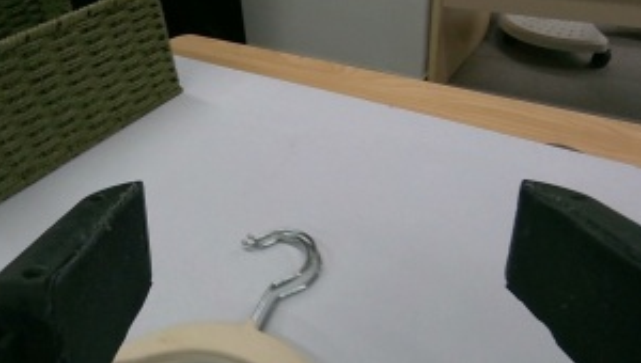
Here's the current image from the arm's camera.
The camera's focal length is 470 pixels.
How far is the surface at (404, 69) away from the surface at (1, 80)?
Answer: 137.5cm
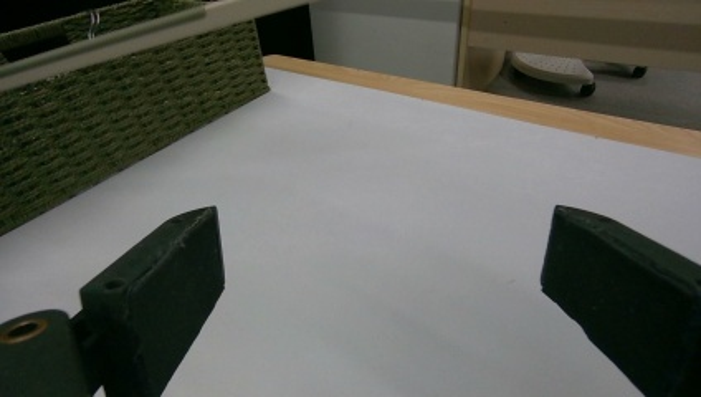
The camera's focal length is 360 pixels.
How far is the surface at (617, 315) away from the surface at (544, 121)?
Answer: 42.3cm
